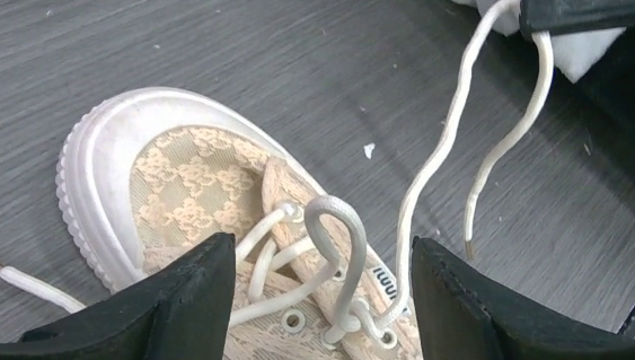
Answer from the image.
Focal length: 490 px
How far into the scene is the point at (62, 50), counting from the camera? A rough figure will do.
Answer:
25 centimeters
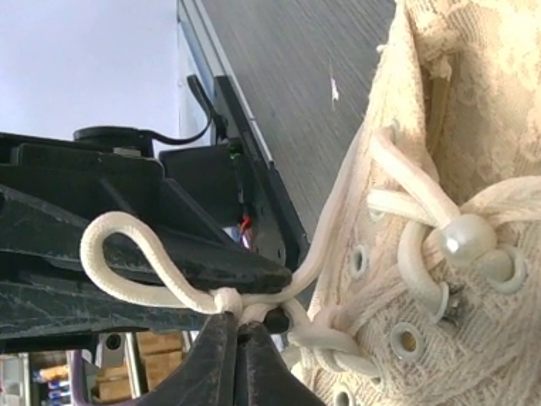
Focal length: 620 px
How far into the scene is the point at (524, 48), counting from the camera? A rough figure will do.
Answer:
12 centimeters
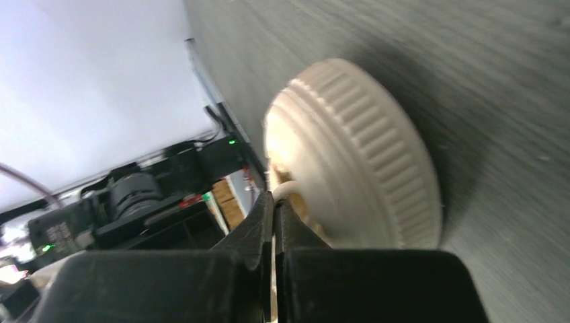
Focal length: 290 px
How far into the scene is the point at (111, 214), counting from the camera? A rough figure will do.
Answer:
28 centimeters
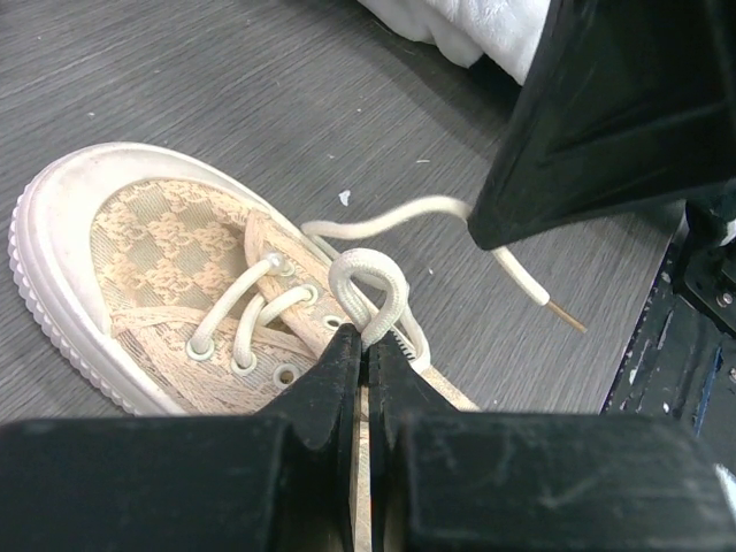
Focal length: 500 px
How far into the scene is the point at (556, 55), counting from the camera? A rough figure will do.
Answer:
13 centimeters
